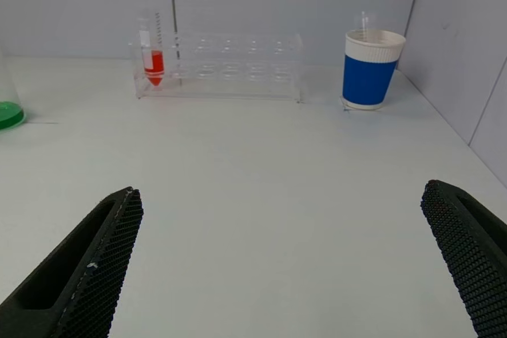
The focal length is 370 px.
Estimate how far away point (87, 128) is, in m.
0.460
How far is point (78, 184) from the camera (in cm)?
36.8
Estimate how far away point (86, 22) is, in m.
0.636
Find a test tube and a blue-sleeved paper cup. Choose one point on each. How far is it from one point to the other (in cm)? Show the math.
Test tube: at (155, 56), depth ≈ 51.1 cm
Blue-sleeved paper cup: at (371, 56), depth ≈ 46.8 cm
Difference across the image ≈ 28.5 cm
Depth difference = 51.1 − 46.8 = 4.3 cm
Total distance = √(difference across the image² + depth difference²) = √(28.5² + 4.3²) = 28.8 cm
